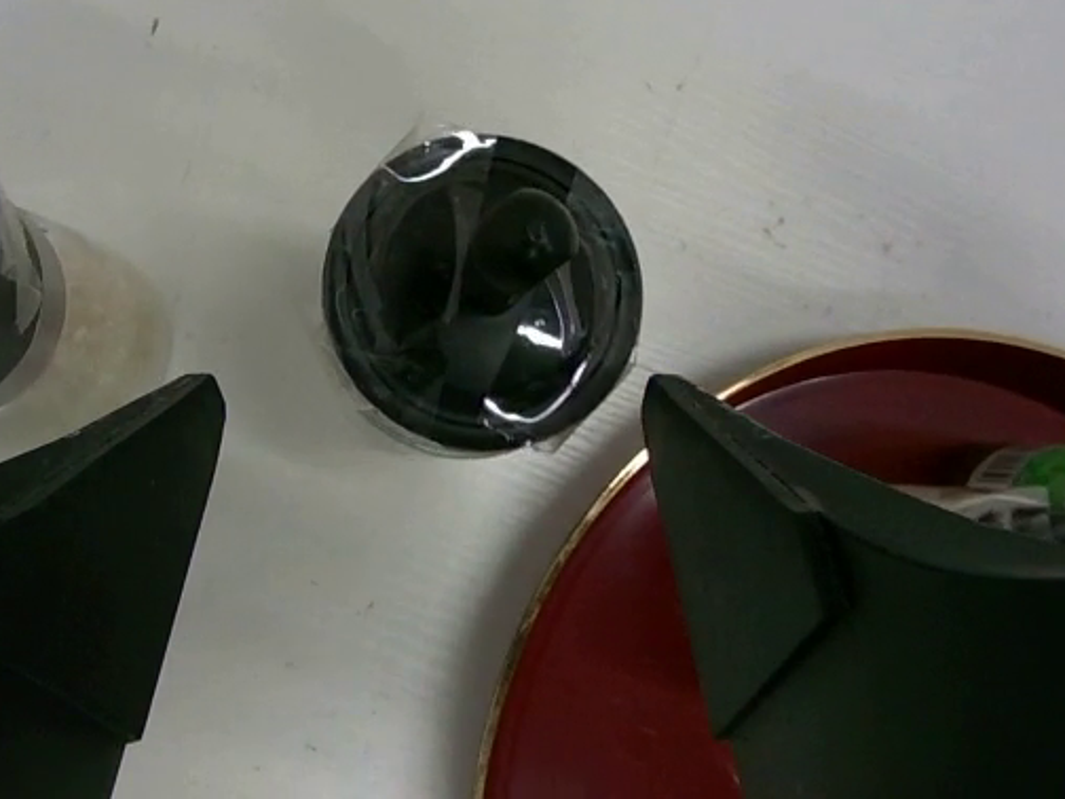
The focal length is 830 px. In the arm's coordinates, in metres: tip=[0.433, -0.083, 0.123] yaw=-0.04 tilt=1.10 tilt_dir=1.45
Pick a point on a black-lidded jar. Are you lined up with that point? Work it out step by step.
Black-lidded jar: at (482, 269)
Going straight down, the gripper lands at: (429, 395)
Offset right in the picture ≈ 0.005 m
Offset up in the picture ≈ 0.017 m
Picture right, in the arm's axes = (cos(yaw), sin(yaw)) = (cos(-0.04), sin(-0.04)) = (0.999, -0.040)
Picture up, in the arm's axes = (-sin(yaw), cos(yaw)) = (0.040, 0.999)
Move = offset right × picture right + offset up × picture up = 0.005 × (0.999, -0.040) + 0.017 × (0.040, 0.999) = (0.006, 0.017) m
Goal = tip + move = (0.433, -0.083) + (0.006, 0.017) = (0.439, -0.066) m
Length of the move = √(0.006² + 0.017²) = 0.018 m
Lined up (within 0.02 m)? 0.018 < 0.02, so yes
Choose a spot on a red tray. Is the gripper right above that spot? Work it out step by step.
Red tray: at (601, 713)
Going straight down, the gripper lands at: (429, 395)
Offset right in the picture ≈ 0.066 m
Offset up in the picture ≈ -0.083 m
Picture right, in the arm's axes = (cos(yaw), sin(yaw)) = (cos(-0.04), sin(-0.04)) = (0.999, -0.040)
Picture up, in the arm's axes = (-sin(yaw), cos(yaw)) = (0.040, 0.999)
Move = offset right × picture right + offset up × picture up = 0.066 × (0.999, -0.040) + (-0.083) × (0.040, 0.999) = (0.063, -0.086) m
Goal = tip + move = (0.433, -0.083) + (0.063, -0.086) = (0.496, -0.169) m
Length of the move = √(0.063² + (-0.086)²) = 0.107 m
Lined up (within 0.02 m)? 0.107 ≥ 0.02, so no
